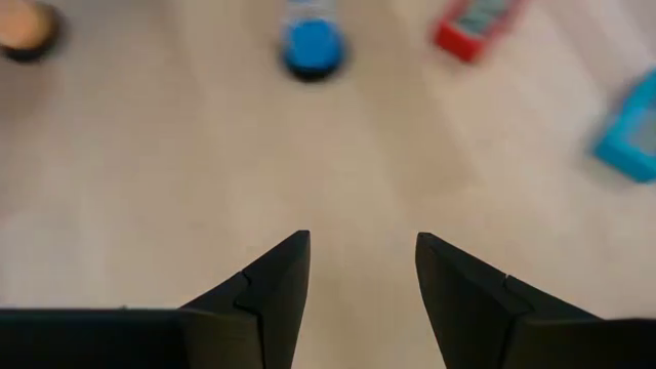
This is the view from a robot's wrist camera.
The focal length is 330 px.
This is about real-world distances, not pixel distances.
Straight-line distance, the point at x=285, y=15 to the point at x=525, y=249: twenty-one centimetres.
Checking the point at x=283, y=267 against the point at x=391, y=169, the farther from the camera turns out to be the point at x=391, y=169.
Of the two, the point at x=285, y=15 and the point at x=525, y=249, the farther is the point at x=285, y=15.
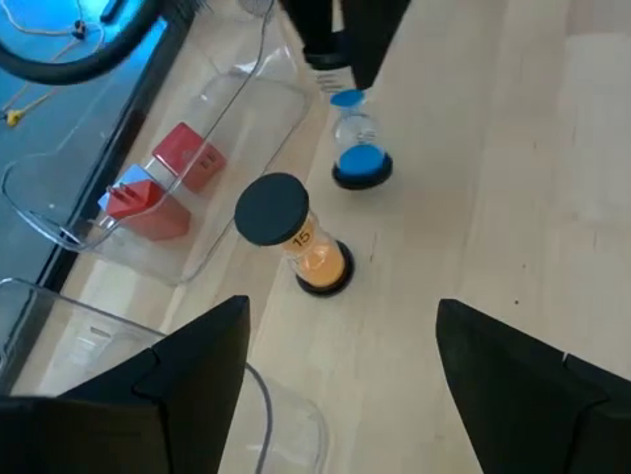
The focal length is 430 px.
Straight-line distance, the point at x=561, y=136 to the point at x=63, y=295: forty-seven centimetres.
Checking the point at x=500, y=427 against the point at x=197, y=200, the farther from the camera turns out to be the point at x=197, y=200.
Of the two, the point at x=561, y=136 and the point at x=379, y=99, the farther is the point at x=379, y=99.
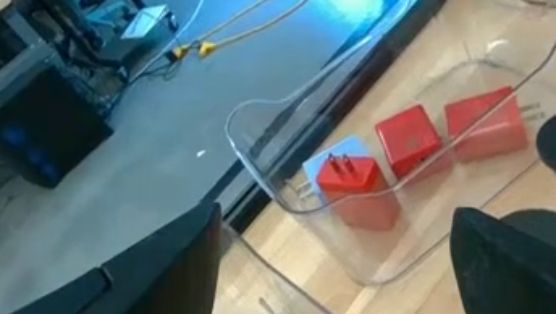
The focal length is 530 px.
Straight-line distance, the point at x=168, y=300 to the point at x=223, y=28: three hundred sixteen centimetres.
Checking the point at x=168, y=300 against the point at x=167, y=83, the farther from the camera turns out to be the point at x=167, y=83.
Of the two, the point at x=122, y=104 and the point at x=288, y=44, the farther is the point at x=122, y=104.
